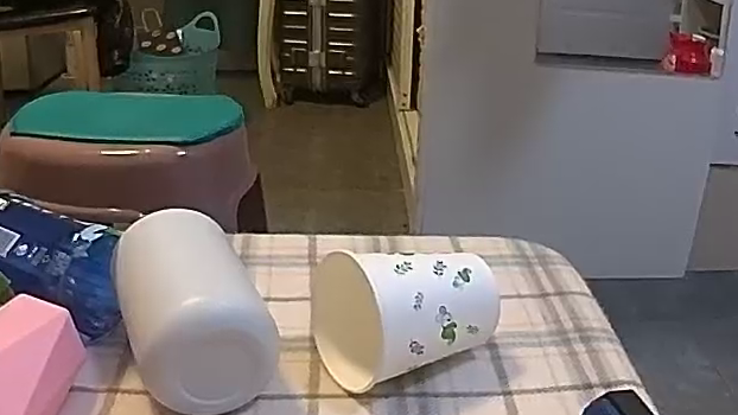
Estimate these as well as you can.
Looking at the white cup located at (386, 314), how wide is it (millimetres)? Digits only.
58

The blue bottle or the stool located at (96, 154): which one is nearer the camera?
blue bottle

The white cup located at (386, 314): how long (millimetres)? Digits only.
97

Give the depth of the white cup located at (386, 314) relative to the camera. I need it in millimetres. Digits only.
329

